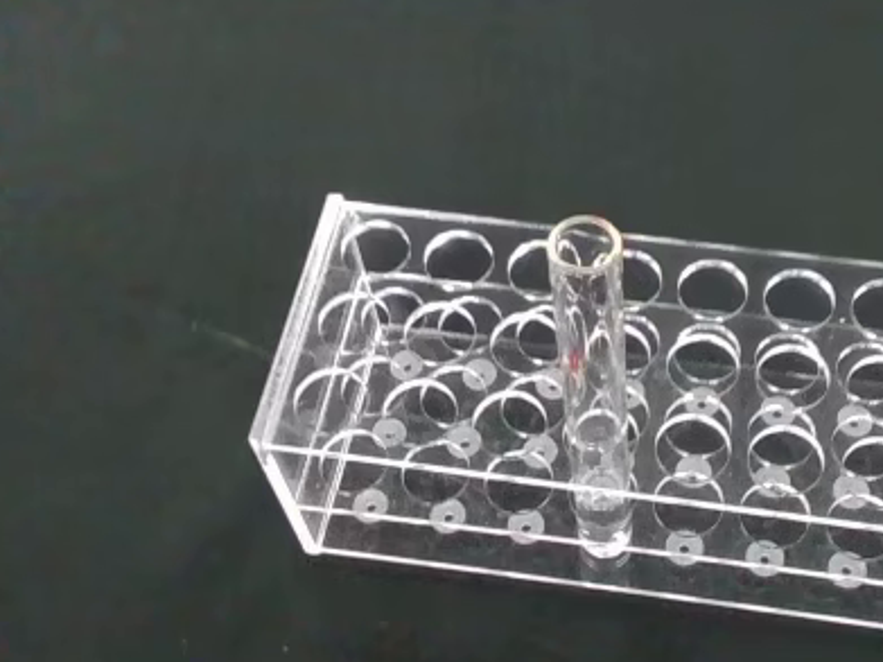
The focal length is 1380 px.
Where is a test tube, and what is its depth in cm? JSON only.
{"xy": [583, 245], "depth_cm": 30.1}
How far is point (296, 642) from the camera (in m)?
0.398
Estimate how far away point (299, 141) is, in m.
0.502
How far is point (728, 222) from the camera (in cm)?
47.8
